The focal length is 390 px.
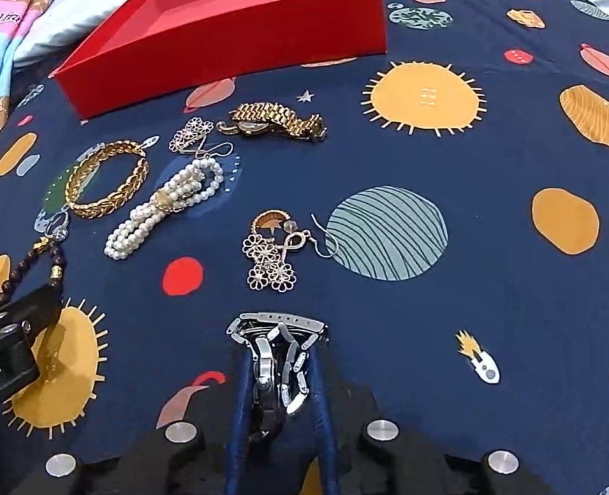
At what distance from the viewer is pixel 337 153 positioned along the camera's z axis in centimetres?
19.1

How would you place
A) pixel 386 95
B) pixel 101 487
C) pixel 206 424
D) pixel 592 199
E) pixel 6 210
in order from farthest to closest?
pixel 6 210 → pixel 386 95 → pixel 592 199 → pixel 206 424 → pixel 101 487

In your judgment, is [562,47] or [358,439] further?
[562,47]

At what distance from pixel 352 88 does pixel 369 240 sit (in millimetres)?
112

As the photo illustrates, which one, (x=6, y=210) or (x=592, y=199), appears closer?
(x=592, y=199)

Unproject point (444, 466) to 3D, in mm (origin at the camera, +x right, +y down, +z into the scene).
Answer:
(29, 43, 67)

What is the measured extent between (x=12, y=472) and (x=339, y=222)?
18.7 cm

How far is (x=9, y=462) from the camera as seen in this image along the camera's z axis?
0.396ft

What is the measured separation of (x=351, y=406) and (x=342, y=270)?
0.070m

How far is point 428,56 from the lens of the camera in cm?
23.0

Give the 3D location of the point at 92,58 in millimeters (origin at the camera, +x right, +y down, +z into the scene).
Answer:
(-148, -136, 229)

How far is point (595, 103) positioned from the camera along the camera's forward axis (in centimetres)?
18.3

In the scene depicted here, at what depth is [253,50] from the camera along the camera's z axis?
236 mm

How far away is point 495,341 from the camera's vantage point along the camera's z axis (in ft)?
0.404

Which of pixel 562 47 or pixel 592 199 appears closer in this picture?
pixel 592 199

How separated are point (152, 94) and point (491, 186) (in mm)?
234

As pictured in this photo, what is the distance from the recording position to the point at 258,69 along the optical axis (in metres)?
0.249

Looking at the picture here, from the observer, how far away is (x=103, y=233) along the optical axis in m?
0.192

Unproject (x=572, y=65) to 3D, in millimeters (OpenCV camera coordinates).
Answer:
(191, -129, 210)

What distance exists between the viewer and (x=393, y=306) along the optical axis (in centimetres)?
13.9

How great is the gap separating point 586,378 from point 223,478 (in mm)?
121

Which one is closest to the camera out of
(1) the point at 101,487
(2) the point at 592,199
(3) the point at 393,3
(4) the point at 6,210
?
(1) the point at 101,487

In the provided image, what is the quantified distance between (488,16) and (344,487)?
0.341m
